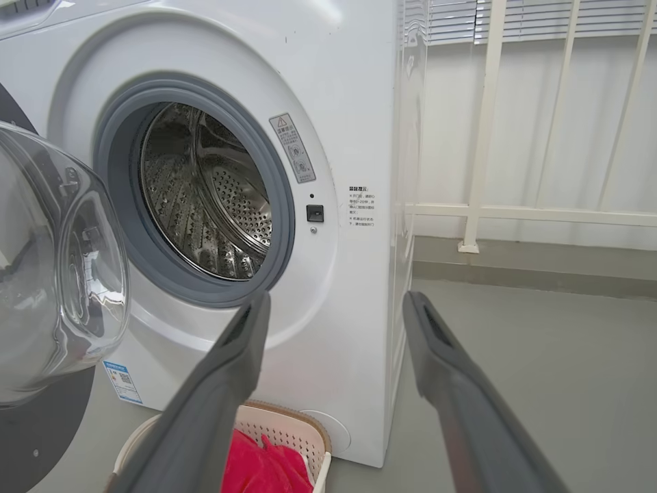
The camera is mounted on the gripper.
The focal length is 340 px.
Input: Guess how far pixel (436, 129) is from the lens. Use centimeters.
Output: approx. 133.5 cm
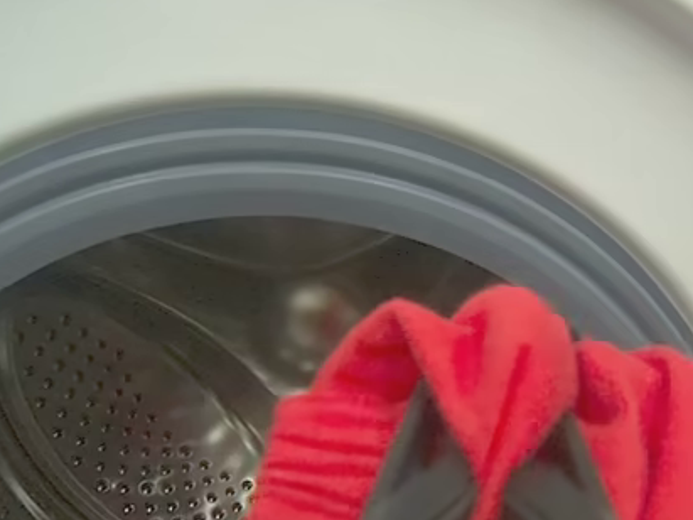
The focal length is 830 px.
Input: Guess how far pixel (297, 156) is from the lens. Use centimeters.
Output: approx. 23.3 cm
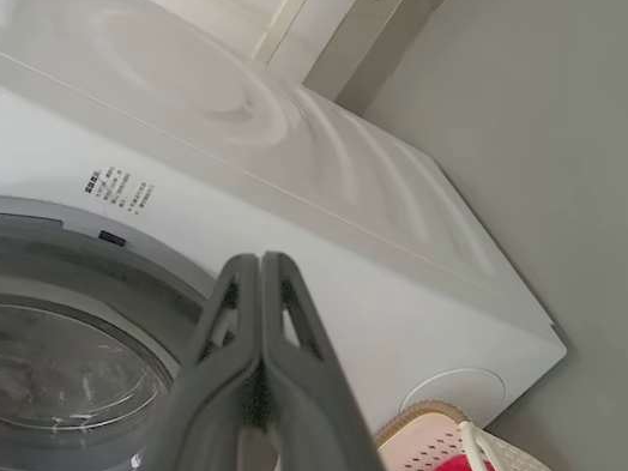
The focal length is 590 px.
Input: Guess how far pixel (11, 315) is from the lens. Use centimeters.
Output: approx. 50.9 cm
